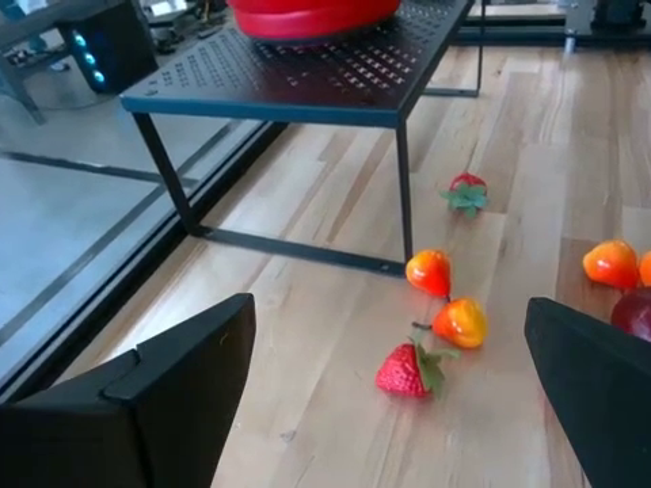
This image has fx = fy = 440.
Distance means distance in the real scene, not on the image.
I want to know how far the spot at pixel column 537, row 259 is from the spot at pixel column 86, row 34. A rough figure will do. 3.31 m
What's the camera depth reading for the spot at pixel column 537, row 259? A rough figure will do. 0.32 m
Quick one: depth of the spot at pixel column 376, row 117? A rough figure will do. 0.26 m
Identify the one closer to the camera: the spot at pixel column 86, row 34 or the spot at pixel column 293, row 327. the spot at pixel column 293, row 327
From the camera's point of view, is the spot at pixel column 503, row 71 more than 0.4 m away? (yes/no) yes
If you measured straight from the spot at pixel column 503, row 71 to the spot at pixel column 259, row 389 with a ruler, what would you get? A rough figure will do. 0.51 m
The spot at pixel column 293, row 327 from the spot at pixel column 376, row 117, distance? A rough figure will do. 0.16 m
